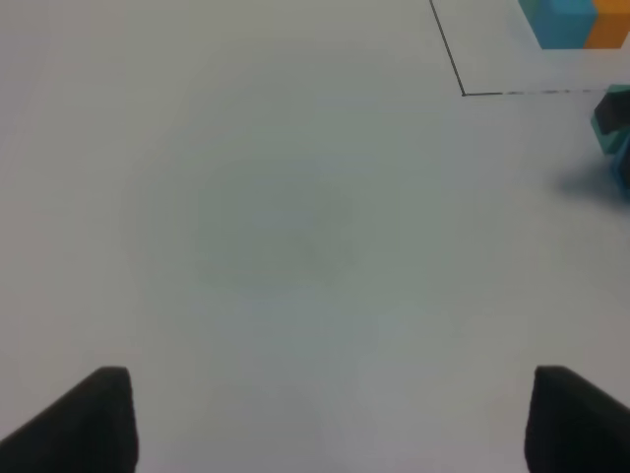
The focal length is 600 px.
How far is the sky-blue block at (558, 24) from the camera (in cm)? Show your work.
Physical size: about 5.6 cm
Edges: (530, 24), (594, 24)
Size in pixels = 594 - 530 = 64 px
Depth = focal length * physical size / size in pixels = 600 * 5.6 / 64 = 52.5 cm
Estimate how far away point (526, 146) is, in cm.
47.4
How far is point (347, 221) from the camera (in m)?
0.43
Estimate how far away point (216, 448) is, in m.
0.33
